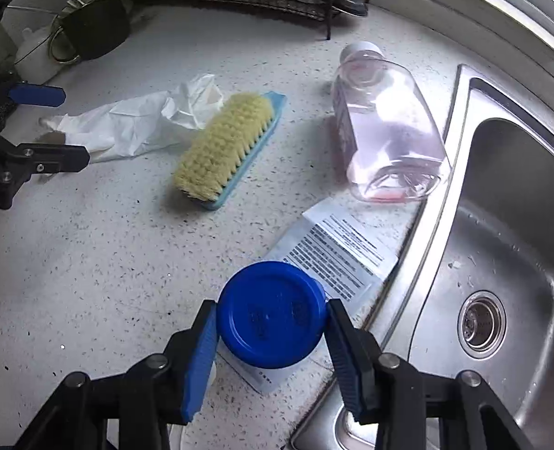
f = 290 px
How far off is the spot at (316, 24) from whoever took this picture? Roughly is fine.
27 cm.

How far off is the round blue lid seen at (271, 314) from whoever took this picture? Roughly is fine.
11 cm.

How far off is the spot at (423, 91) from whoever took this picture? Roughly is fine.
23 cm.

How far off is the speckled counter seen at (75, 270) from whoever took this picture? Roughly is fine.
18 cm.

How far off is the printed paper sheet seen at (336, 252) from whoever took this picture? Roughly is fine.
16 cm.

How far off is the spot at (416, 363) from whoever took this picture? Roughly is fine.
31 cm.

